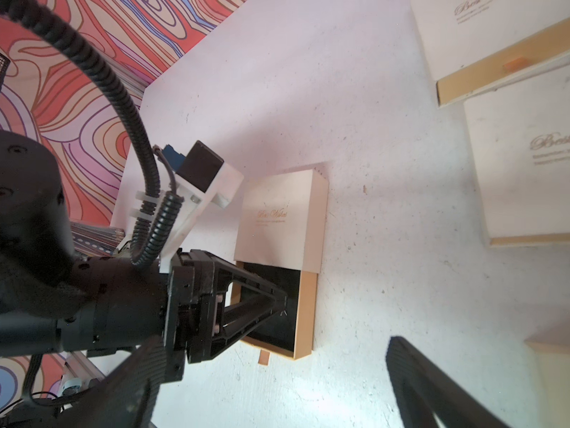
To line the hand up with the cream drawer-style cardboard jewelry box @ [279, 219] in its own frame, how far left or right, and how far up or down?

0.2cm right, then 3.1cm down

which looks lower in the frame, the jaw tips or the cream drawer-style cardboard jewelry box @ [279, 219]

the jaw tips

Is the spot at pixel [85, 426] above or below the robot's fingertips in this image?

below

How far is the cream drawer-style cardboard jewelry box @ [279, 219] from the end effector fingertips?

16.6cm

